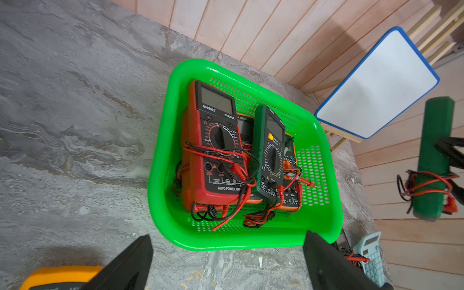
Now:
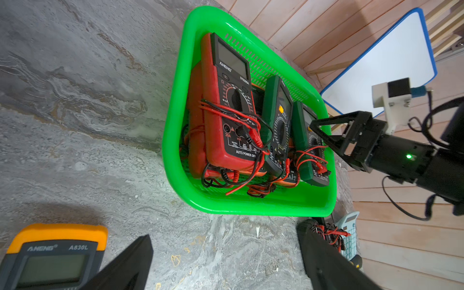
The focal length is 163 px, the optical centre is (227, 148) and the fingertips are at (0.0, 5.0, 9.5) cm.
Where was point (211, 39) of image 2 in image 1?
[195, 86]
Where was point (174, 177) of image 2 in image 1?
[158, 218]
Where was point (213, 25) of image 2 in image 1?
[196, 73]
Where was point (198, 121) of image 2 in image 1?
[187, 159]
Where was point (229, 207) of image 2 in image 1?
[215, 243]
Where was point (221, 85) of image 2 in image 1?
[204, 126]
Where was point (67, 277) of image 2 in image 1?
out of view
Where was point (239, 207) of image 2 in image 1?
[227, 242]
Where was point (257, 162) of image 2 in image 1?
[242, 194]
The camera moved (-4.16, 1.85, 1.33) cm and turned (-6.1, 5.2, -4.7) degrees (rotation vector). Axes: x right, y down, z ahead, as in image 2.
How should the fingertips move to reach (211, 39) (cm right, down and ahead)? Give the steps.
Match in image 1: (195, 86)
Lens distortion: small
Corrected for the turn = (195, 86) rotated by (6.1, -5.2, 4.7) degrees = (184, 60)
Disparity in x = 184 - 211 = -27 px
Pixels from centre = 184 - 227 = -43 px
Depth = (focal length * move right - pixels from centre * move ahead) / disparity = (163 * (-4.16) - (-43) * 1.33) / (-27) = (-678.08 - (-57.19)) / (-27) = -620.89 / (-27) = 23.0 cm
Right of the camera ≈ -2.3 cm
Down from the camera ≈ -14.4 cm
Offset = (right, down, depth) - fingertips = (-2.3, -14.4, 23.0) - (0.0, 5.0, 9.5) = (-2.3, -19.4, 13.5) cm
Between the fingers? no
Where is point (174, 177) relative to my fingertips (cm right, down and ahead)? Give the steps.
Match in image 1: (158, 218)
Lens distortion: small
Corrected for the turn = (158, 218) rotated by (6.1, -5.2, 4.7) degrees = (138, 194)
Disparity in x = 138 - 174 = -36 px
Pixels from centre = 138 - 227 = -89 px
Depth = (focal length * move right - pixels from centre * move ahead) / disparity = (163 * (-4.16) - (-89) * 1.33) / (-36) = (-678.08 - (-118.37)) / (-36) = -559.71 / (-36) = 15.5 cm
Right of the camera ≈ -5.1 cm
Down from the camera ≈ 2.6 cm
Offset = (right, down, depth) - fingertips = (-5.1, 2.6, 15.5) - (0.0, 5.0, 9.5) = (-5.1, -2.4, 6.0) cm
Between the fingers? no
